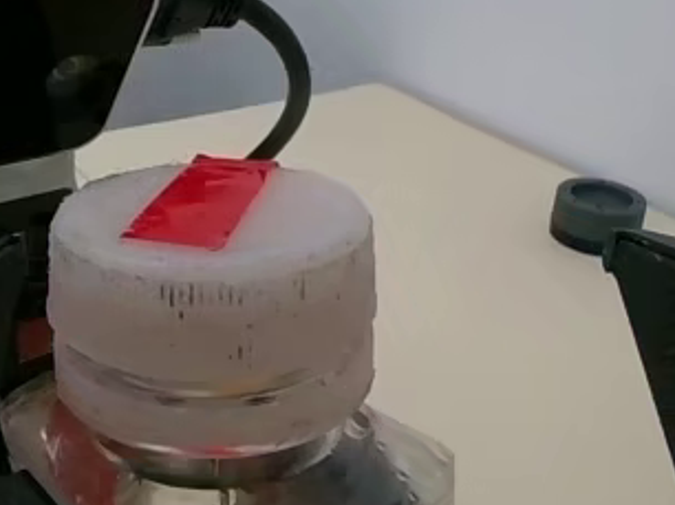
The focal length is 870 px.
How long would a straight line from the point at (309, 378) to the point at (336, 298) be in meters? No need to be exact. 0.01 metres
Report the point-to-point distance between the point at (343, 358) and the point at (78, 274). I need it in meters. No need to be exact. 0.03 metres
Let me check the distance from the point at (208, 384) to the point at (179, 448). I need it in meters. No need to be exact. 0.01 metres
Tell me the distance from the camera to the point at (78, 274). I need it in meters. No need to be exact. 0.09 metres
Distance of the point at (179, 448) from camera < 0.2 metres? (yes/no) yes
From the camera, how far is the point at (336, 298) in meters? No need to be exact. 0.09 metres
